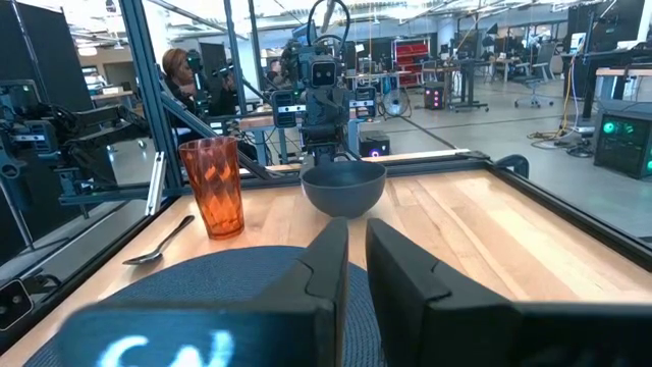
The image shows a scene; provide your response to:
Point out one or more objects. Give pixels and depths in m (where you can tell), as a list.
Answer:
- orange tumbler [211,187]: 0.528 m
- person [182,72]
- metal spoon [158,250]: 0.518 m

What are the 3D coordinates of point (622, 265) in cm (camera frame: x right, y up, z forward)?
(35.4, -10.2, 38.9)

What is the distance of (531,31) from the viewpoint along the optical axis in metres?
4.080

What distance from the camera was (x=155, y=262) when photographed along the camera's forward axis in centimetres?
49.9

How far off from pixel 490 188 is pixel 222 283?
0.515 meters

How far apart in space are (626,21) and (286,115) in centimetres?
321.1

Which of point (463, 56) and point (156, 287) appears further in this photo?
point (463, 56)

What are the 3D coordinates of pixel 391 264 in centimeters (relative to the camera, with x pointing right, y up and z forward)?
(1.6, -2.0, 7.9)

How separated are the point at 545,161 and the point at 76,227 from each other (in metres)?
3.664

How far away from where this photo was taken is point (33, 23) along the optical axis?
2125mm

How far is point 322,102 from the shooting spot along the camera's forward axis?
552mm

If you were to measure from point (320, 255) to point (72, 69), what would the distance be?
121.50 inches

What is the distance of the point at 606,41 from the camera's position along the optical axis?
264.6 cm

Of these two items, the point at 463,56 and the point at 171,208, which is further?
the point at 463,56

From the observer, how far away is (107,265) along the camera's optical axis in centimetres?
50.2

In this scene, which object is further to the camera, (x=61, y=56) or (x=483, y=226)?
(x=61, y=56)

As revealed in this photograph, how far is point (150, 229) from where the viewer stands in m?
0.609

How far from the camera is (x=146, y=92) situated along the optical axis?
689mm
